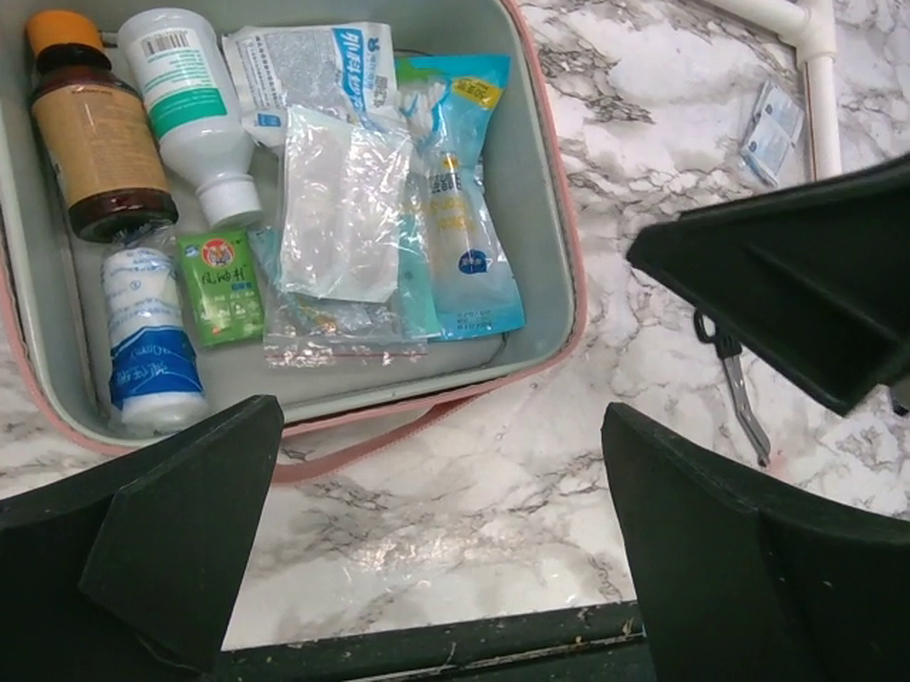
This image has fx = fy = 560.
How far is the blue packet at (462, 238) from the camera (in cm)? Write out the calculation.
Physical size ~ 16.8 cm
Opposite edges: (452, 56), (468, 337)
Size in pixels = sqrt((468 - 452)**2 + (337 - 56)**2) = 281 px
Depth = focal length * physical size / size in pixels = 560 * 16.8 / 281 = 33.5 cm
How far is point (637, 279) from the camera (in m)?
0.434
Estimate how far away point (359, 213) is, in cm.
29.7
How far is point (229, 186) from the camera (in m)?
0.271
